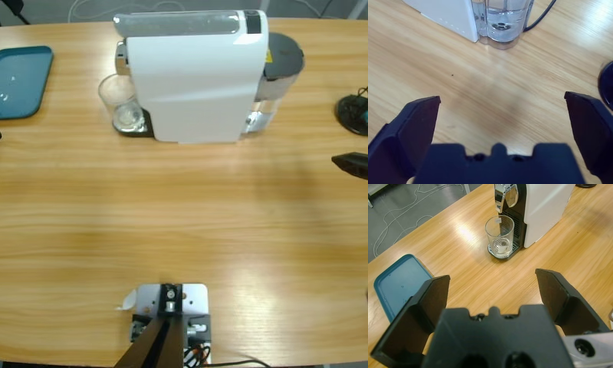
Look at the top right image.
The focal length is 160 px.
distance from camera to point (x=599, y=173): 7.7 cm
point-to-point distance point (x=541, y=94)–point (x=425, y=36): 24.1 cm
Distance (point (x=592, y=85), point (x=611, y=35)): 11.3 cm
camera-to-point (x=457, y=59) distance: 30.8 cm
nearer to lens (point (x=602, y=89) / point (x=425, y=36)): Point (x=602, y=89)
